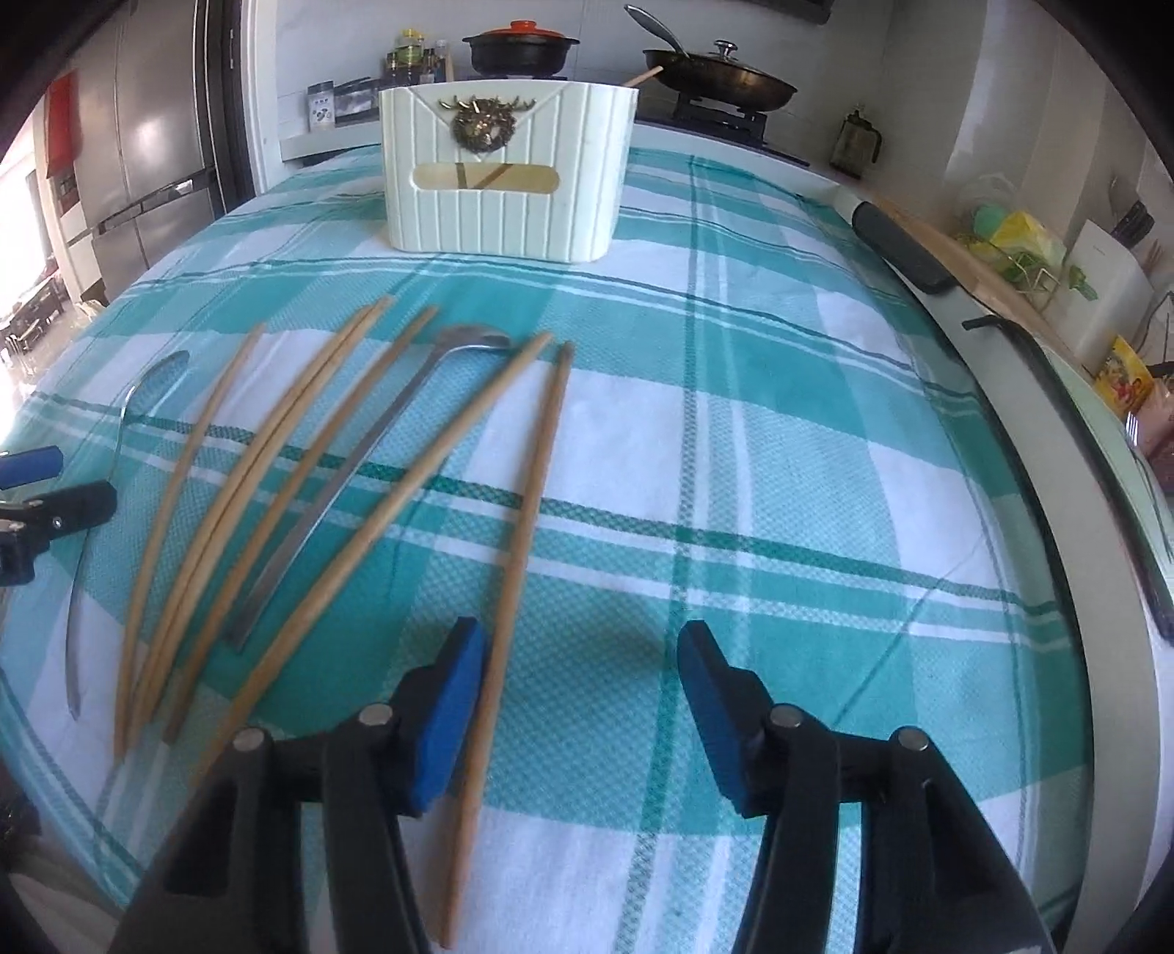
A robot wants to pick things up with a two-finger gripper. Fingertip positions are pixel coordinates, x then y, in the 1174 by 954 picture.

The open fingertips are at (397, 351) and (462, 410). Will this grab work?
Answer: Yes

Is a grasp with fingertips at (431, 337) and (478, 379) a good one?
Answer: Yes

